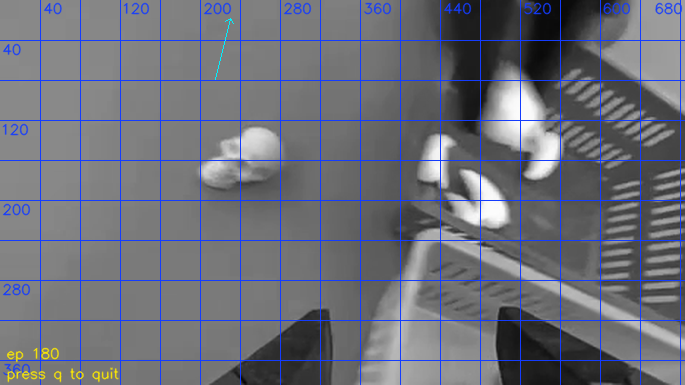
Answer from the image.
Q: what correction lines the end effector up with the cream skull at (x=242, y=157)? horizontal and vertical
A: 6.1 cm left and 2.9 cm up to line up with the cream skull at (x=242, y=157).
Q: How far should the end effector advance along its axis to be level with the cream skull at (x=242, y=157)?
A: I'd say 9.3 cm.
